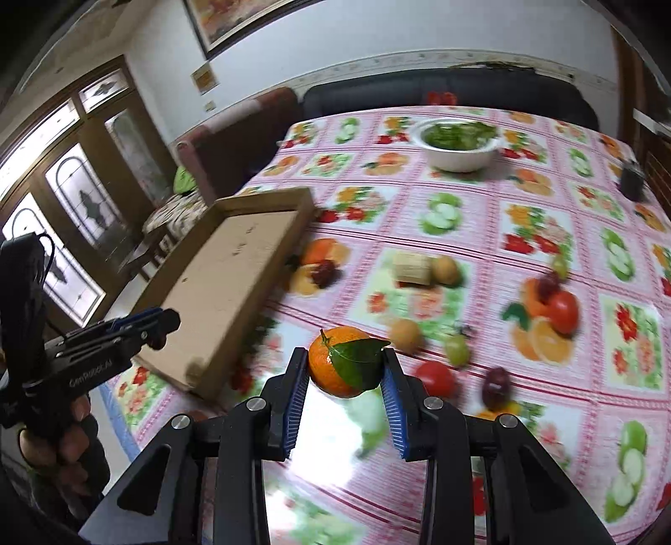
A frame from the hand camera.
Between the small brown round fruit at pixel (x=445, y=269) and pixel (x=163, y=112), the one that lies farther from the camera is pixel (x=163, y=112).
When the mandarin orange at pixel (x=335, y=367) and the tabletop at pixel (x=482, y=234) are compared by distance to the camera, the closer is the mandarin orange.
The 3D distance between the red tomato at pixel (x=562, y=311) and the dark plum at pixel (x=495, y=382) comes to 0.086 meters.
